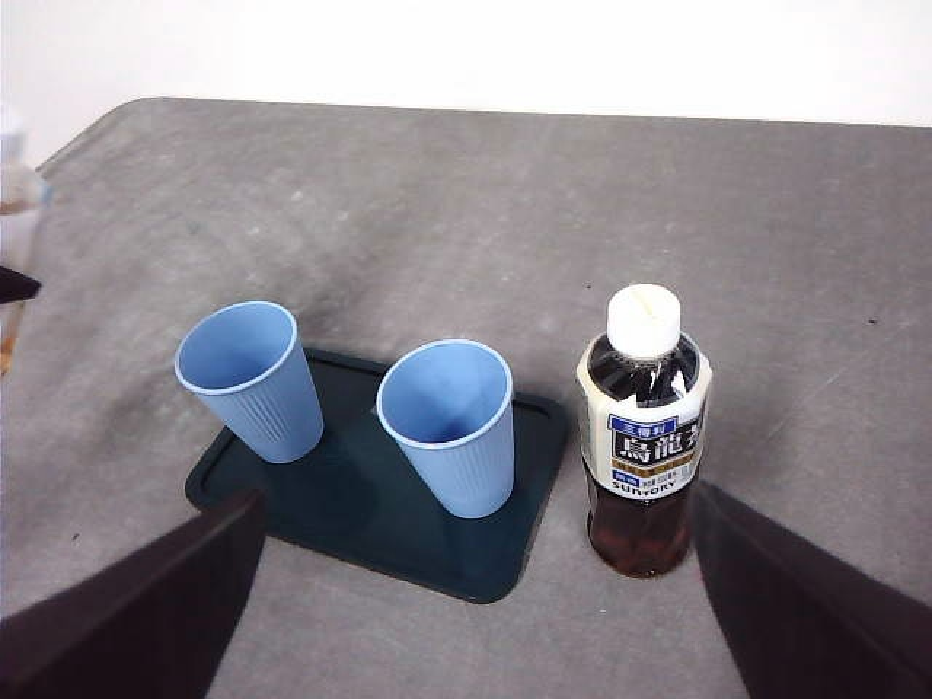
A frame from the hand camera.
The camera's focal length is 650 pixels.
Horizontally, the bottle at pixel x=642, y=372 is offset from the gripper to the right.
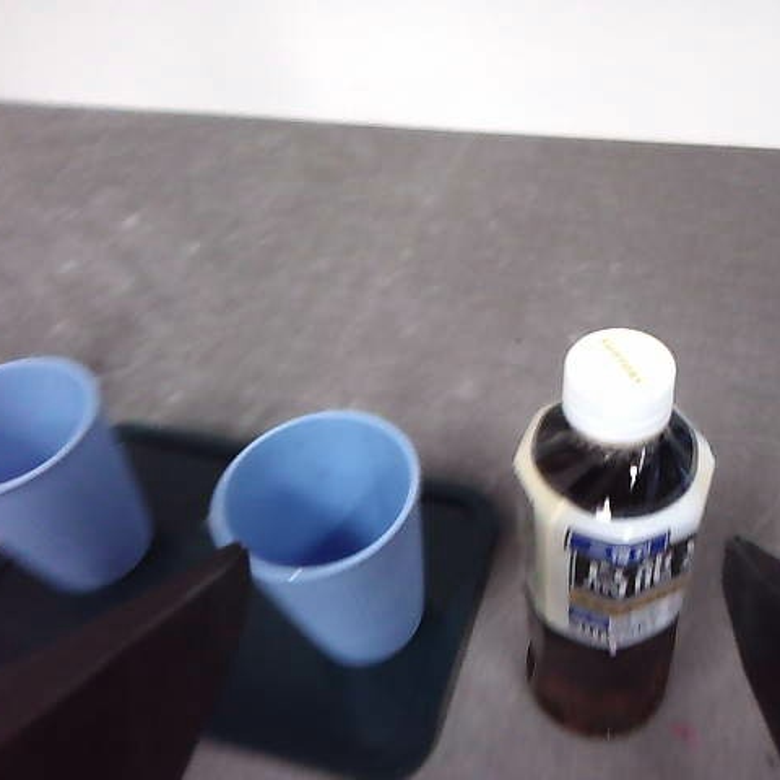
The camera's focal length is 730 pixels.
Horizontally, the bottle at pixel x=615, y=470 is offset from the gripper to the right.
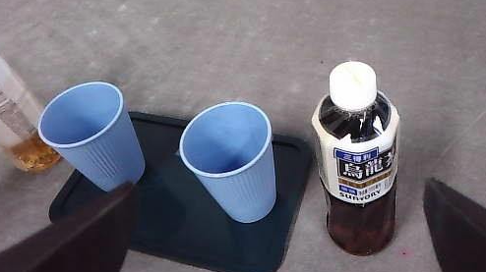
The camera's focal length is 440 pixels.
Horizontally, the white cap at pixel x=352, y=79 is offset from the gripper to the right.
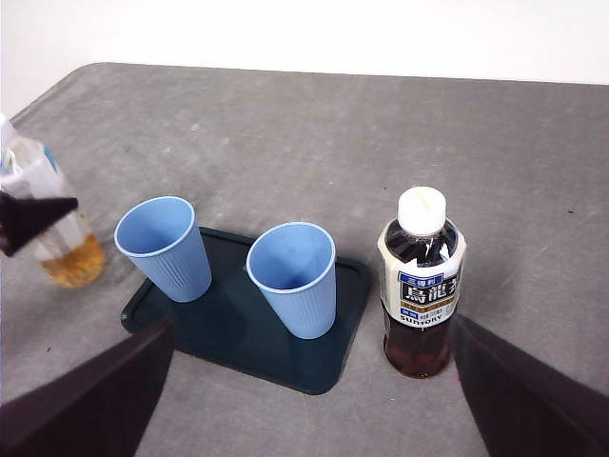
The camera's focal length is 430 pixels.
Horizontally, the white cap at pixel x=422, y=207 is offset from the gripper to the right.
